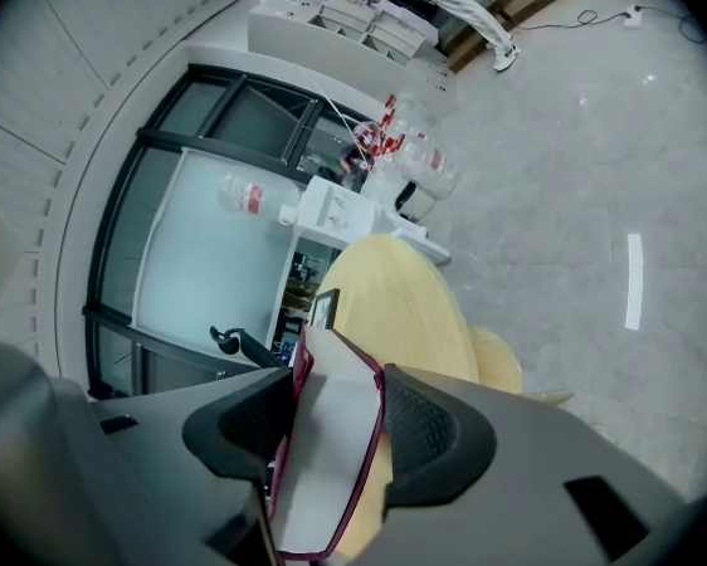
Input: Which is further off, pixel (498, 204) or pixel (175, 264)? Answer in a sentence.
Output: It would be pixel (175, 264).
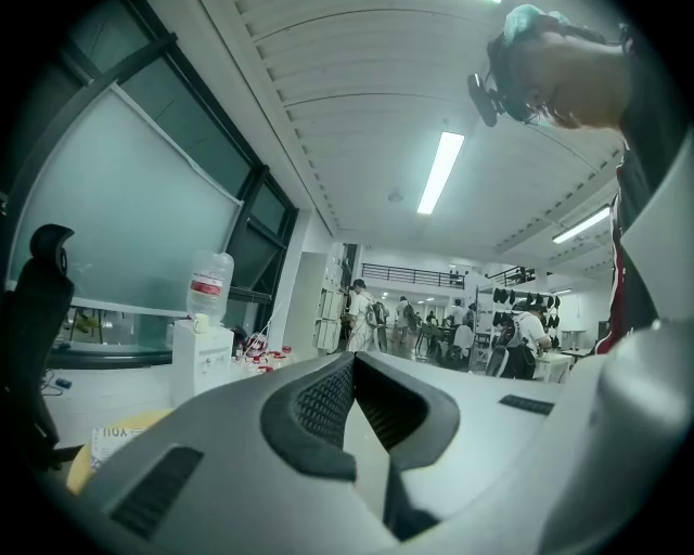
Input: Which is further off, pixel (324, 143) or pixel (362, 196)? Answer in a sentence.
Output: It would be pixel (362, 196).
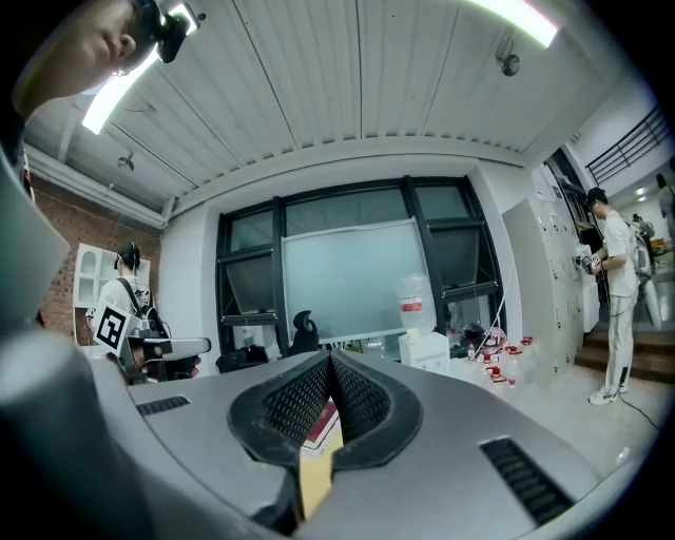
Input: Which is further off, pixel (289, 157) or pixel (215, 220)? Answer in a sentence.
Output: It would be pixel (215, 220).
